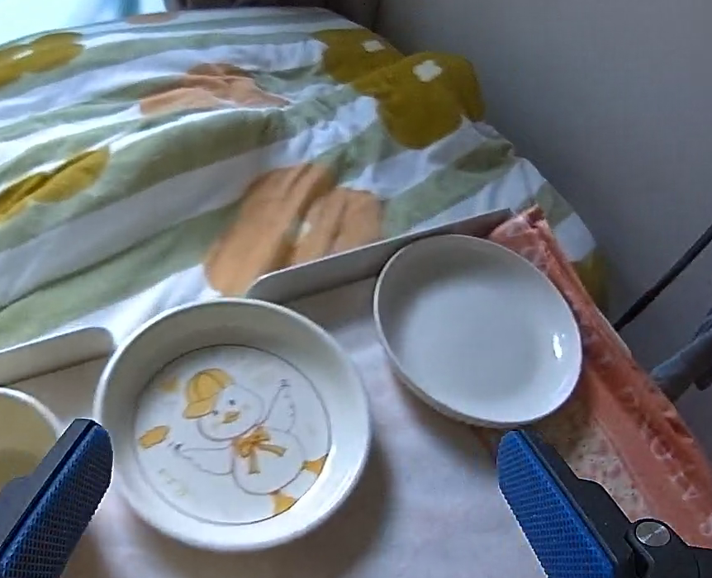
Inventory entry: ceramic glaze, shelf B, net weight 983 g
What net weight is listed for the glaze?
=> 983 g
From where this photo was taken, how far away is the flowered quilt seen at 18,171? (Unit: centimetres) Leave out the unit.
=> 62.8
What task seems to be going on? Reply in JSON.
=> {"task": "handling or arranging dishes"}
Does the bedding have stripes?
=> Yes, it does.
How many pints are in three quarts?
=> Six pints
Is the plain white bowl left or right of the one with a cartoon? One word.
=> Right
